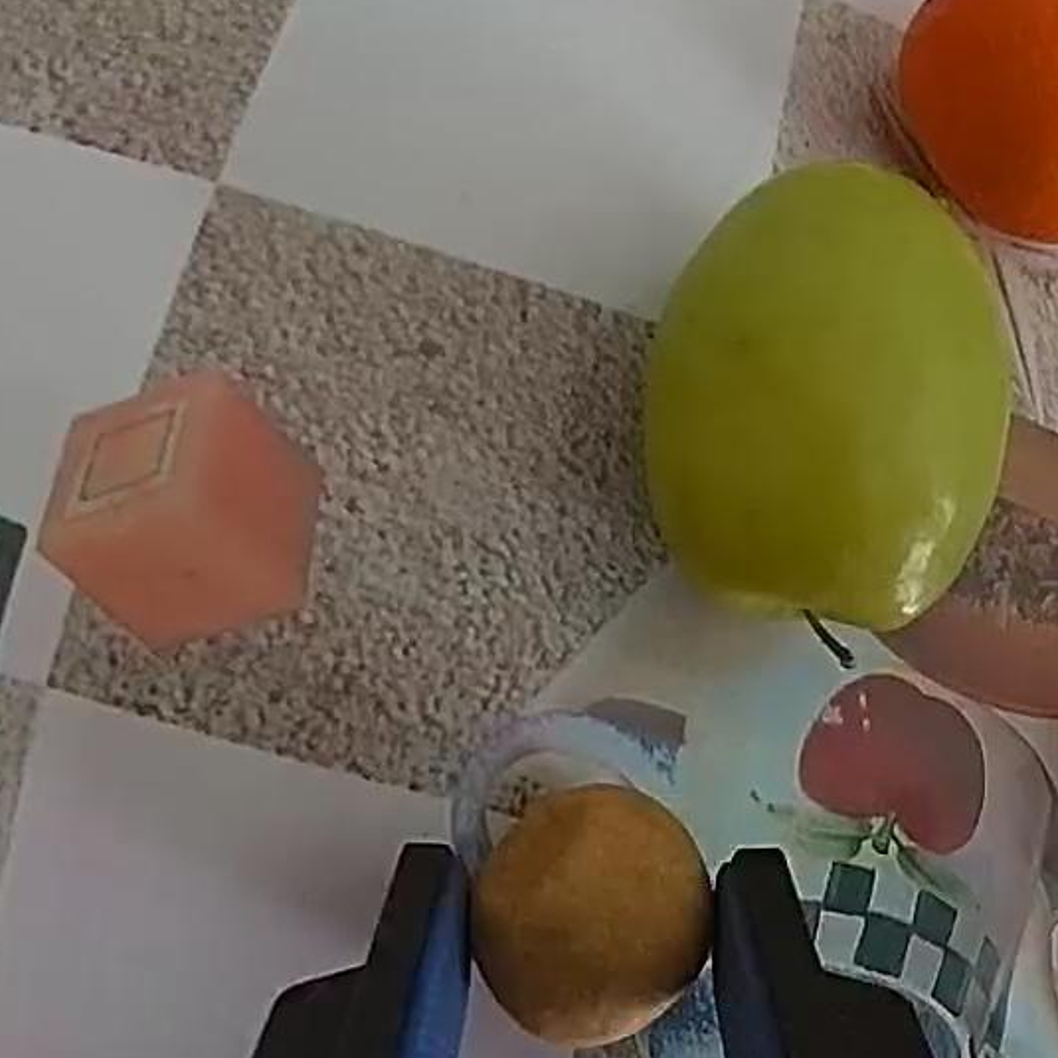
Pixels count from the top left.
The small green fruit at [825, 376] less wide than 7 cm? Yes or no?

yes

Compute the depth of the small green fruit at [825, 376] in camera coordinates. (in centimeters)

11.3

